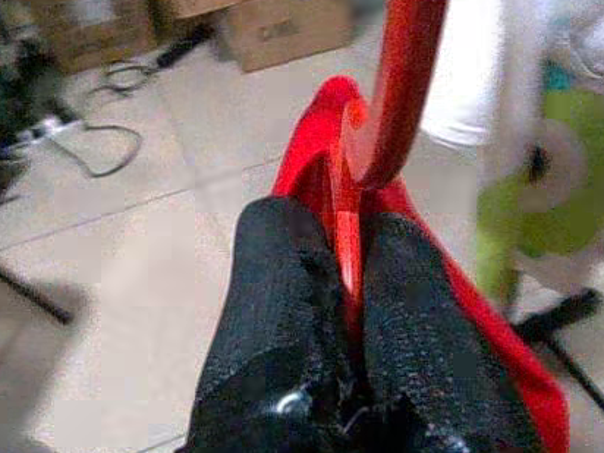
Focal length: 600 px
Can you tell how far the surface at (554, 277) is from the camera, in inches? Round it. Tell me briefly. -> The surface at (554, 277) sits 29 in from the camera.
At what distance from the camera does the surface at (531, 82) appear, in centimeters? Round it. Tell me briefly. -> The distance between the lens and the surface at (531, 82) is 48 cm.
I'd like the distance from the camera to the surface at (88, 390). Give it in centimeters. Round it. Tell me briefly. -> The surface at (88, 390) is at a depth of 104 cm.
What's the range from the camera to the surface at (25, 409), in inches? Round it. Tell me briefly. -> The estimated depth of the surface at (25, 409) from the camera is 41 in.
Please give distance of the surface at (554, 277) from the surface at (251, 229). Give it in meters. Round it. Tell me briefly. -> The surface at (251, 229) lies at a distance from the surface at (554, 277) of about 0.74 m.
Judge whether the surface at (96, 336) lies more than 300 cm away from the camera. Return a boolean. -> false
